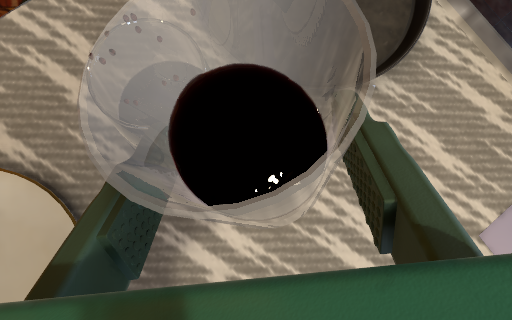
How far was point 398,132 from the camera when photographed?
16.46 inches

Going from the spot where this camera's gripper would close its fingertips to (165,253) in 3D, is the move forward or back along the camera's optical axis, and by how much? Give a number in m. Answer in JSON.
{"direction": "forward", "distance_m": 0.226}

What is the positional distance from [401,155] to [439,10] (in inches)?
19.38

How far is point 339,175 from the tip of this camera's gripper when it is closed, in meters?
0.287

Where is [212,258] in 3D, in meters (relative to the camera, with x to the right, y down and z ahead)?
(-0.056, 0.126, 0.375)

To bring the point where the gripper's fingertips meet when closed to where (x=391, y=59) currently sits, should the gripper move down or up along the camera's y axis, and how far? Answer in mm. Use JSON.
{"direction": "up", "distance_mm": 124}

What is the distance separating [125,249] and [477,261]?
88 mm

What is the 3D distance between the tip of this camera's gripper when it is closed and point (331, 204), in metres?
0.283

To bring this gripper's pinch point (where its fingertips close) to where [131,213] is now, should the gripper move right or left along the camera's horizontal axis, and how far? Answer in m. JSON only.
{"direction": "left", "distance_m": 0.040}

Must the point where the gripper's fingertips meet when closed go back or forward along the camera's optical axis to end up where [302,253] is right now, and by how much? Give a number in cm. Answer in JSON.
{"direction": "forward", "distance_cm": 24.1}

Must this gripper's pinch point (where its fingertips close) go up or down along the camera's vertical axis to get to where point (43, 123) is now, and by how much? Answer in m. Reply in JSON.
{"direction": "up", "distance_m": 0.028}

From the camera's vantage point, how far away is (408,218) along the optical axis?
67mm

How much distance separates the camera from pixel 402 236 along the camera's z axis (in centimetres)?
7.3

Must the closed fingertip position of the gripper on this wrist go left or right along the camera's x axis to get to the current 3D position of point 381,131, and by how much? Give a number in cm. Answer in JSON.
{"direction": "right", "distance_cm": 4.3}

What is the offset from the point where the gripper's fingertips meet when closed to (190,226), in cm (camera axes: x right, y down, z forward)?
(-8.3, 10.5, 23.4)

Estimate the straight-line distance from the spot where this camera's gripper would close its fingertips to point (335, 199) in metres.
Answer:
0.285

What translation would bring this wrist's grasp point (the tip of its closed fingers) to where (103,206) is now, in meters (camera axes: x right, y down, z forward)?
(-0.047, 0.034, -0.052)

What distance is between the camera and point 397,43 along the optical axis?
432 mm

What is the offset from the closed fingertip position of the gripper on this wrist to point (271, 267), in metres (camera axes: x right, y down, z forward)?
(0.022, 0.158, 0.234)

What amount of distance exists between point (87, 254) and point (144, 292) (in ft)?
0.127
